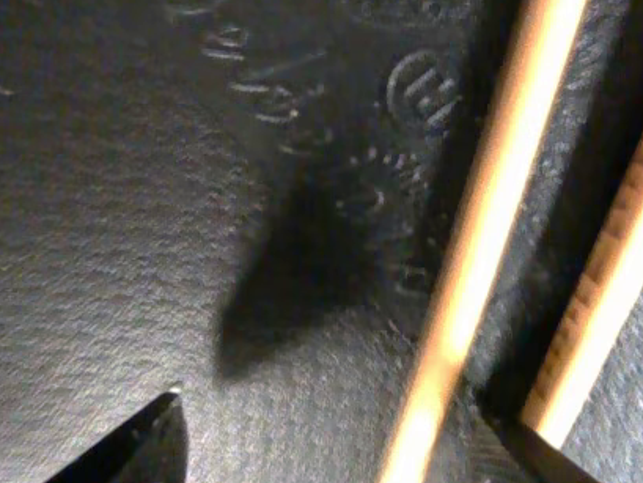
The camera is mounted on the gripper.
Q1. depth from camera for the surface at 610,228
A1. approximately 3.3 inches

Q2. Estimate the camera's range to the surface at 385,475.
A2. approximately 4.2 inches

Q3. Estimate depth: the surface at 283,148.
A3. approximately 3.5 inches

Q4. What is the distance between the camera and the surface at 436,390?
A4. approximately 3.7 inches

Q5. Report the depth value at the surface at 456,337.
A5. approximately 3.6 inches

